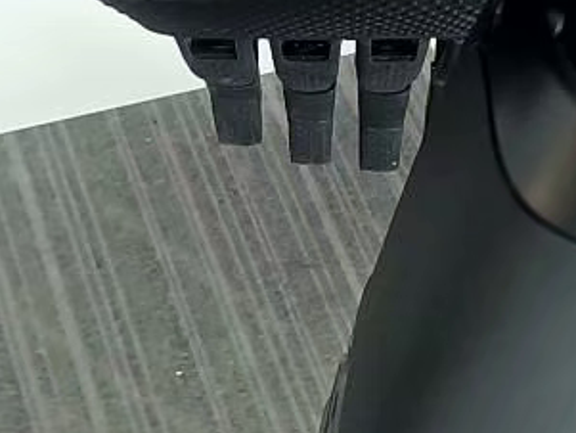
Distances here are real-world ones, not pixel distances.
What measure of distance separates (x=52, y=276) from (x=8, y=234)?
0.209 ft

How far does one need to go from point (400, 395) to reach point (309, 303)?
60.6 centimetres

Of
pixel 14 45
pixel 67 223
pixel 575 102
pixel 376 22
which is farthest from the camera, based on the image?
pixel 67 223

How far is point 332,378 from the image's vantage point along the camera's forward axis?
649 mm

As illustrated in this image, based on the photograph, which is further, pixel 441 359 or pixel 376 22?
pixel 376 22

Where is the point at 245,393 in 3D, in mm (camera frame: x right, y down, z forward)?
(-41, 180, 635)

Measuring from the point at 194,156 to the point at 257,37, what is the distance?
599 millimetres

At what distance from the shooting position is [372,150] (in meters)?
0.190

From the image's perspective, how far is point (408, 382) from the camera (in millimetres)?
64

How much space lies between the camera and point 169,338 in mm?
639

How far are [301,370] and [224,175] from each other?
234 mm

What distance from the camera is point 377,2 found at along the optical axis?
0.253ft

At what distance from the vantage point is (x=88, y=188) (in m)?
0.666

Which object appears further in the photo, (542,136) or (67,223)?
(67,223)

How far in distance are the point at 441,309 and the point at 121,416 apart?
0.613 m

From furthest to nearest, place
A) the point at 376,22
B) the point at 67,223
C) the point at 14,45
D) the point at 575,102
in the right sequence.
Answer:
the point at 67,223
the point at 14,45
the point at 376,22
the point at 575,102

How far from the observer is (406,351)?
6.3 centimetres

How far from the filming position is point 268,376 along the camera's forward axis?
642mm

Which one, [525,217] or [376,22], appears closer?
[525,217]

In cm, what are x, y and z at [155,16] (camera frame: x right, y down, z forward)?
(-2.1, -3.2, 9.2)

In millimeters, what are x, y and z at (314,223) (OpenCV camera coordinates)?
(33, 7, 693)

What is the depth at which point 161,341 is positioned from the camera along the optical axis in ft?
2.091
